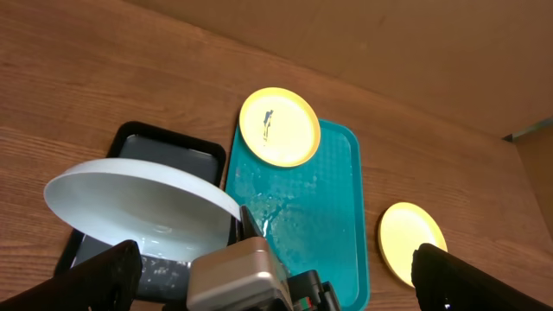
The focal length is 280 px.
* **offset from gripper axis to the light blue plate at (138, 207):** Left 130 millimeters / down 86 millimeters.
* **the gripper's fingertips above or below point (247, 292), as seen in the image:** Above.
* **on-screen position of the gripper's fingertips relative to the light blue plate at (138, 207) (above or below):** Below.
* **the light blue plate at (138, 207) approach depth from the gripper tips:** 143 millimeters.
